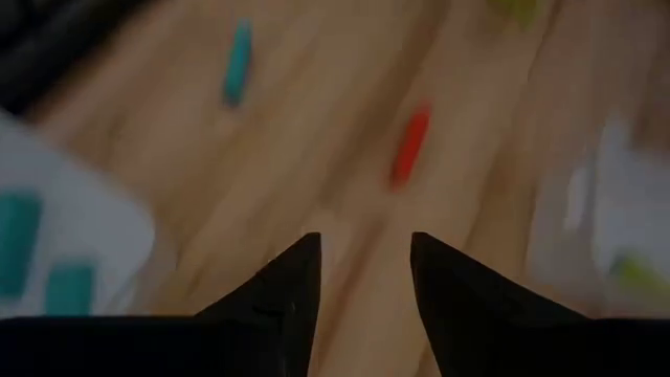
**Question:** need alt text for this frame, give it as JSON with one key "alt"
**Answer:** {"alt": "Dim, blurry wrist-camera view of small coloured pieces between pale containers, with dark gripper fingers at the bottom"}

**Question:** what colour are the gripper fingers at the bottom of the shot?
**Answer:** The gripper fingers are black.

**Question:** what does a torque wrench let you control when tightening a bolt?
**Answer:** the tightening torque applied

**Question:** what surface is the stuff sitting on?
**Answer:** a wood-grain surface

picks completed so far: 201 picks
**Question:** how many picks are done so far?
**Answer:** 201 picks have been completed so far.

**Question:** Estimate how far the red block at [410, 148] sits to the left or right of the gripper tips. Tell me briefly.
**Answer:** About 58 millimetres right, I think.

